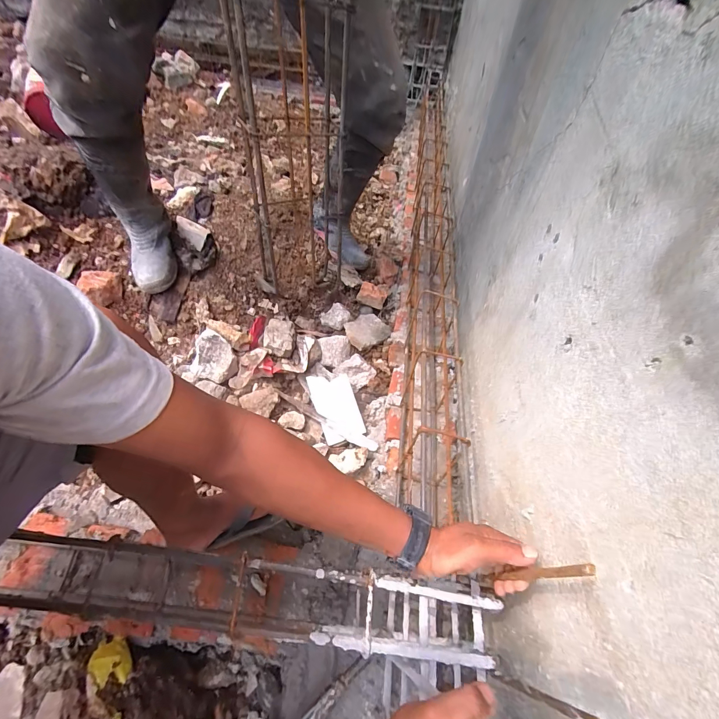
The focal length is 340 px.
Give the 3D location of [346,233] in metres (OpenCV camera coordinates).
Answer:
(-0.043, -0.432, 1.177)

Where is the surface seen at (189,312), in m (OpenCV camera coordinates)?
(-0.431, -0.119, 0.872)

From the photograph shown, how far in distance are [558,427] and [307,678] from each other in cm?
53.8

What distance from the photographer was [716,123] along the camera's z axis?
24.8 centimetres

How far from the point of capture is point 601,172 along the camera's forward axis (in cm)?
37.9

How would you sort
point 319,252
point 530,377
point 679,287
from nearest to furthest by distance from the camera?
1. point 679,287
2. point 530,377
3. point 319,252

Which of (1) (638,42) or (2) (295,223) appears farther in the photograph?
(2) (295,223)

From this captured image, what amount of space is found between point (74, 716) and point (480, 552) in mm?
677

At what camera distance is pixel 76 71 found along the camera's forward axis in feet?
1.608

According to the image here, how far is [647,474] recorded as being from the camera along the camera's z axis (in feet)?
0.880

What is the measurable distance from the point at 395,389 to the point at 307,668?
0.553m

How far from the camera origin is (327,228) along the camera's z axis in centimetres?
110.9

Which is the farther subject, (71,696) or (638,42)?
(71,696)

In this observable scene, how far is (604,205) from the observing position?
1.211 feet

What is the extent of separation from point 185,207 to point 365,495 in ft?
3.401

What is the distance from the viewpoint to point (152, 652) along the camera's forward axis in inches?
22.99

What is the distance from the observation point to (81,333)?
24.0 cm

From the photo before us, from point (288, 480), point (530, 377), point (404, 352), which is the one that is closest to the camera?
point (288, 480)

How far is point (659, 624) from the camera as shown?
242 mm

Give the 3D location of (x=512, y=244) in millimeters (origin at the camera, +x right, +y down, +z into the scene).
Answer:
(291, -220, 655)

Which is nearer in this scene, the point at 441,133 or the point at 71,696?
the point at 71,696

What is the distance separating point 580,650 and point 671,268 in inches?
13.65

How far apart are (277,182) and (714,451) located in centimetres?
132.8
